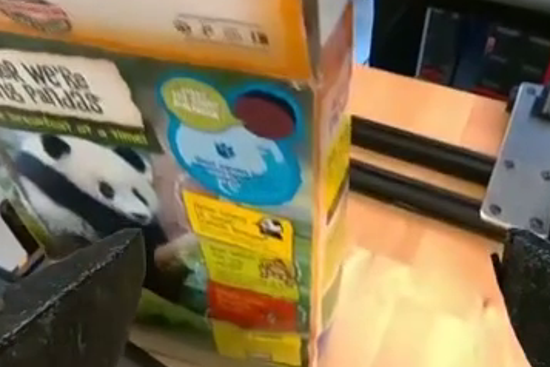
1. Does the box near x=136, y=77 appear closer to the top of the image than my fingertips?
Yes.
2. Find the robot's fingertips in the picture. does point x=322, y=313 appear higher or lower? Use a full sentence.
Point x=322, y=313 is lower in the picture.
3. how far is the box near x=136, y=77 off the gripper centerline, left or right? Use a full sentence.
To line the gripper up with the box near x=136, y=77, it needs to move 5.0 centimetres to the left.
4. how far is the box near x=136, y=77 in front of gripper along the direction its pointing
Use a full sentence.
The along-axis distance from the fingertips to the box near x=136, y=77 works out to 4.9 centimetres.
